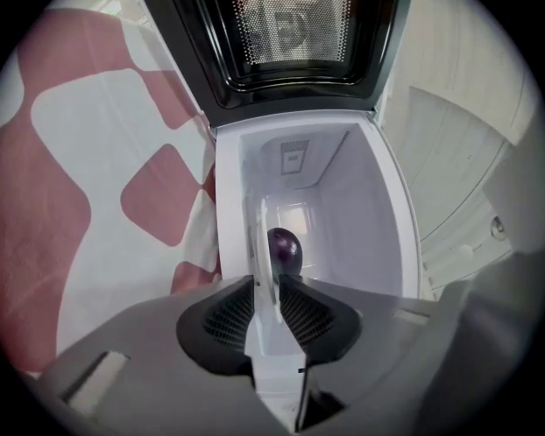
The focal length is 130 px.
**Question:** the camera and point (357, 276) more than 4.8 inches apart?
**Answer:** Yes

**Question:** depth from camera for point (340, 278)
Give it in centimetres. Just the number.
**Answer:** 31

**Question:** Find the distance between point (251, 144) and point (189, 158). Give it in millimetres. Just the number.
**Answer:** 88

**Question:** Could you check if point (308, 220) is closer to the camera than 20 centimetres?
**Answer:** No

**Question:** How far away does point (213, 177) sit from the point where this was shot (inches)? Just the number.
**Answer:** 7

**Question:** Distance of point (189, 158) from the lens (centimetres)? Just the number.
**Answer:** 12

